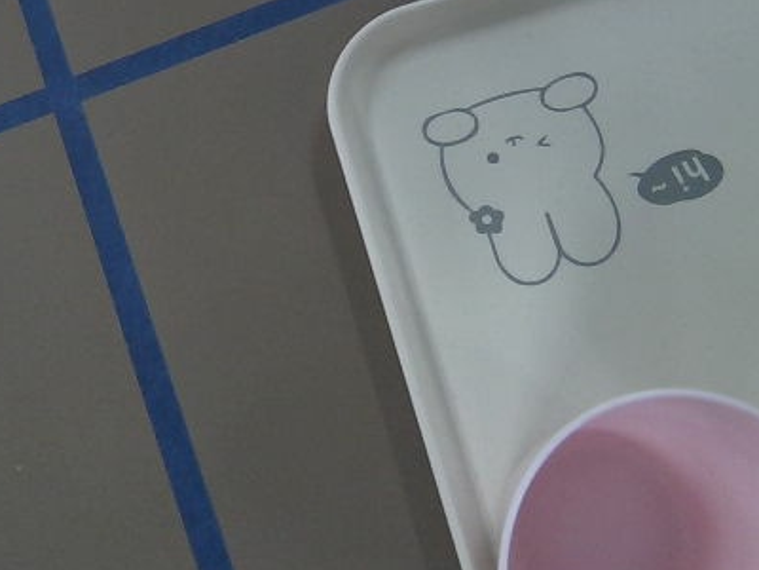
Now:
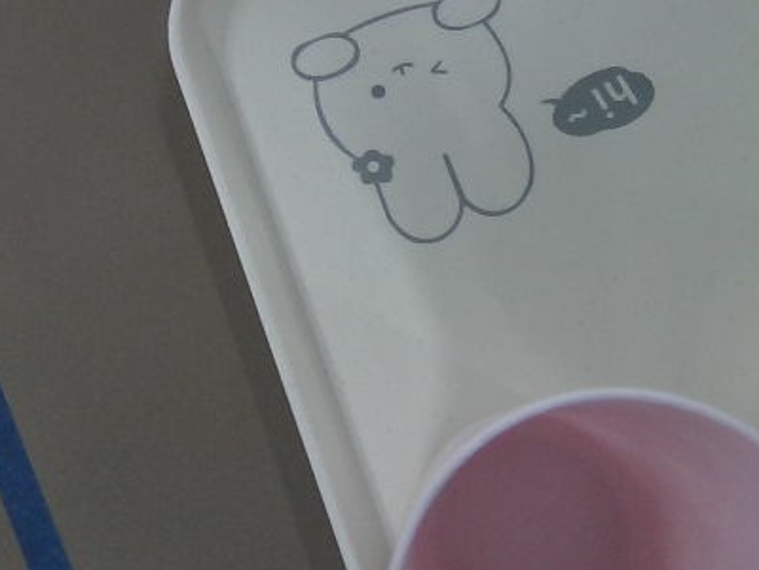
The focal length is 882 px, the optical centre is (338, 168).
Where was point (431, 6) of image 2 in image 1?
[540, 91]
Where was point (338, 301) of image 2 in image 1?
[454, 328]
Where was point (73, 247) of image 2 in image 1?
[237, 271]
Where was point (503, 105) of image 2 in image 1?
[597, 175]
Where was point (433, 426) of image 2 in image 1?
[530, 438]
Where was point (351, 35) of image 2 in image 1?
[473, 110]
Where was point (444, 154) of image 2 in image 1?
[546, 213]
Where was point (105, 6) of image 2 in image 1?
[271, 76]
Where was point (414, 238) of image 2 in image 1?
[518, 280]
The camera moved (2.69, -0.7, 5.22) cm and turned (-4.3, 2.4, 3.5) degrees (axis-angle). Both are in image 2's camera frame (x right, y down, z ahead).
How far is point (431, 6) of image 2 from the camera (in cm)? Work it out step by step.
Match in image 1: (540, 91)
Lens distortion: small
Corrected for the turn = (540, 91) rotated by (4.3, -2.4, -3.5) degrees = (496, 14)
Parallax in x = 496 - 431 = 65 px
Pixels from centre = 496 - 338 = 158 px
Depth = (focal length * move right - pixels from centre * move ahead) / parallax = (882 * 2.69 - 158 * 5.22) / 65 = (2372.58 - 824.76) / 65 = 1547.82 / 65 = 23.8 cm
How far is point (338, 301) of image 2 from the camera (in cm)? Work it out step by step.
Match in image 1: (454, 328)
Lens distortion: small
Corrected for the turn = (454, 328) rotated by (4.3, -2.4, -3.5) degrees = (423, 254)
Parallax in x = 423 - 338 = 85 px
Pixels from centre = 423 - 338 = 85 px
Depth = (focal length * move right - pixels from centre * move ahead) / parallax = (882 * 2.69 - 85 * 5.22) / 85 = (2372.58 - 443.7) / 85 = 1928.88 / 85 = 22.7 cm
